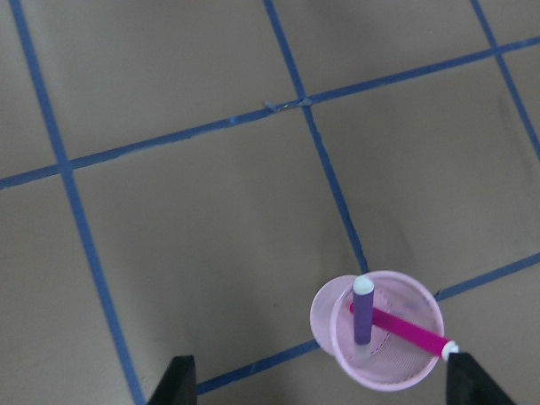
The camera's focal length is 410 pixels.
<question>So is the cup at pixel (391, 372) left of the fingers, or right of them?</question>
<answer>right</answer>
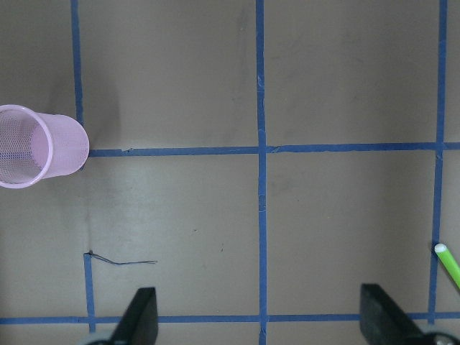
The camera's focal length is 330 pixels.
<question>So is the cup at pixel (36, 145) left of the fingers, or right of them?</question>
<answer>left</answer>
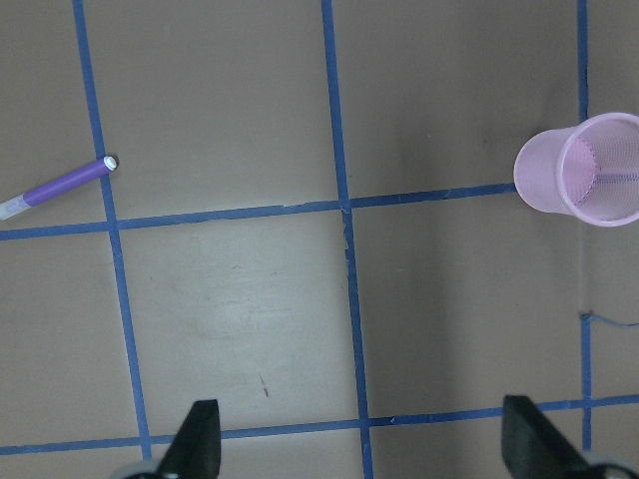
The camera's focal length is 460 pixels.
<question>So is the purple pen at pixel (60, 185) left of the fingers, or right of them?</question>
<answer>left</answer>
